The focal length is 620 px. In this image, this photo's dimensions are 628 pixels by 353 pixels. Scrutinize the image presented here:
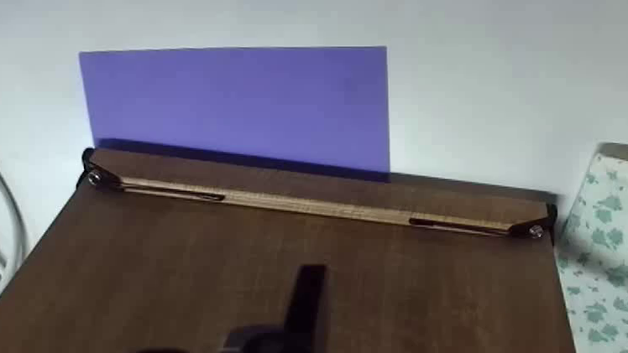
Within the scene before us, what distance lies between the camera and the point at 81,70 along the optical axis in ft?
1.84

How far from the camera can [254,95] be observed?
545 millimetres

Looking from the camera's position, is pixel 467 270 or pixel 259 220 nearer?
pixel 467 270

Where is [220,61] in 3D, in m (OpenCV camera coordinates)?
(-0.077, -0.096, 0.541)

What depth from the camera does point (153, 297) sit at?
1.451 feet

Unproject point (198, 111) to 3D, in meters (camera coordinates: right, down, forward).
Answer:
(-0.099, -0.056, 0.555)

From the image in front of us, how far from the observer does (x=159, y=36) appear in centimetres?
54.3

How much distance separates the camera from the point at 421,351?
40.6 centimetres

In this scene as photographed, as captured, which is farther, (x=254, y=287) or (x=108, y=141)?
(x=108, y=141)

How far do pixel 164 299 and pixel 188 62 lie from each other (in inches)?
8.30

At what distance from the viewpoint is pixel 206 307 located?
1.431 feet

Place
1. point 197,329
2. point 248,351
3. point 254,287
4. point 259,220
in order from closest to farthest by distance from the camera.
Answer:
point 248,351 < point 197,329 < point 254,287 < point 259,220

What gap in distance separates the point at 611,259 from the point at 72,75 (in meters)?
0.49

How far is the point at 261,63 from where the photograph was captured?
53.7 cm

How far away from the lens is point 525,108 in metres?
0.52

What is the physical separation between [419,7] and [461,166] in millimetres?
139

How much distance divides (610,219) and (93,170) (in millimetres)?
434

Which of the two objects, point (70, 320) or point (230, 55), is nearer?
point (70, 320)

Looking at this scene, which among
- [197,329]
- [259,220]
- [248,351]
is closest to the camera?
[248,351]

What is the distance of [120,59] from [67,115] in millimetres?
72

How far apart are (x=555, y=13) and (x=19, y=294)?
1.490 ft

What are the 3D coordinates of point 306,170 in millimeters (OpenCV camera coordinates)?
(-6, -5, 554)

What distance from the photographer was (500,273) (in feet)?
1.53
